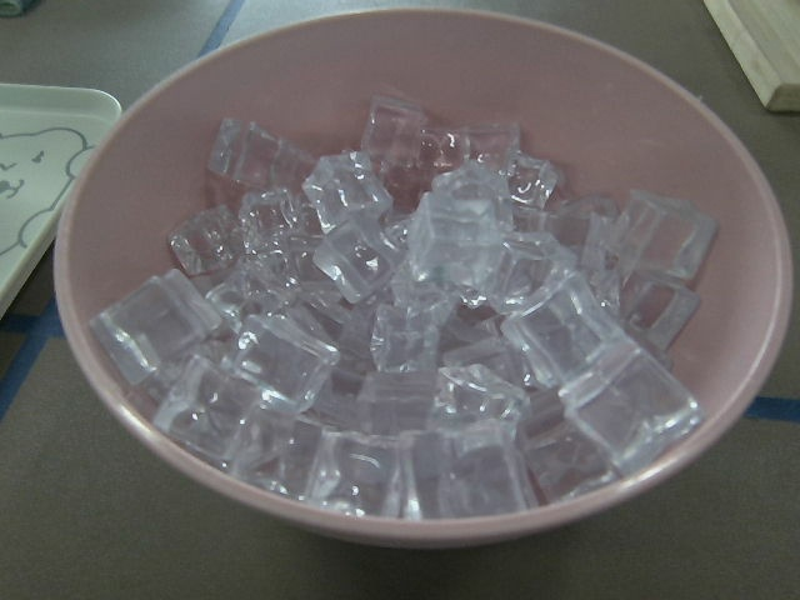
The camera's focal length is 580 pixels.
How wide should I open the fingers to get around the ice at (165, 315)? No need to be exact.
=> approx. 2 cm
between the ice at (165, 315) and the pink bowl at (595, 111) which is further from camera
=> the pink bowl
